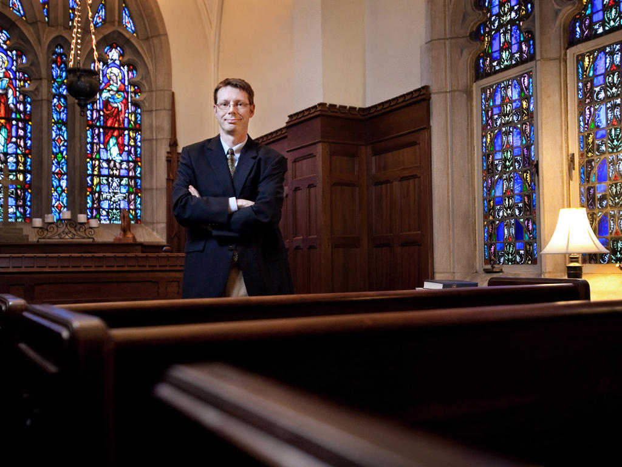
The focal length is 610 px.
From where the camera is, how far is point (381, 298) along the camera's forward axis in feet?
5.42

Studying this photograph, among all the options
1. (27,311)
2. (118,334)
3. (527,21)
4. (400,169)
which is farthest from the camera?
(400,169)

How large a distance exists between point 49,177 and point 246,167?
30.3 feet

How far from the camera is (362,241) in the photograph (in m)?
7.68

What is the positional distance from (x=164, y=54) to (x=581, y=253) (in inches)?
343

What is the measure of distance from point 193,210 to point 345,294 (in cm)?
81

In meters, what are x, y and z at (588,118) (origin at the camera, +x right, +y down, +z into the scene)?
(2.47, -1.02, 5.44)

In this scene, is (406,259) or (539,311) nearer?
(539,311)

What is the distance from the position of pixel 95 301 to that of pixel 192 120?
5709mm

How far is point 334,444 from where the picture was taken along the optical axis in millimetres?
350

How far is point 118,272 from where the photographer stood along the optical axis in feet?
20.9

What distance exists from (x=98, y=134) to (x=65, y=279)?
18.2ft

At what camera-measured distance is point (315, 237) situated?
7684mm

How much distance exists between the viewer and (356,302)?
160cm

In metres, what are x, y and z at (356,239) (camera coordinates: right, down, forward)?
(0.57, 0.08, 7.66)

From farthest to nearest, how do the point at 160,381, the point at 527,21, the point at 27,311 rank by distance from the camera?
the point at 527,21
the point at 27,311
the point at 160,381

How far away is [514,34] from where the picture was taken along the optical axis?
6281mm

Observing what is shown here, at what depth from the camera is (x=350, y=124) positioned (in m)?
7.78

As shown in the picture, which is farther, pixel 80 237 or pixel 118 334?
pixel 80 237

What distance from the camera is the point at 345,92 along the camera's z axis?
783 cm

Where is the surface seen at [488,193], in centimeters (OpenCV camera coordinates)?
(187, -43, 646)

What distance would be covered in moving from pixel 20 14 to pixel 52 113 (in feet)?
5.80
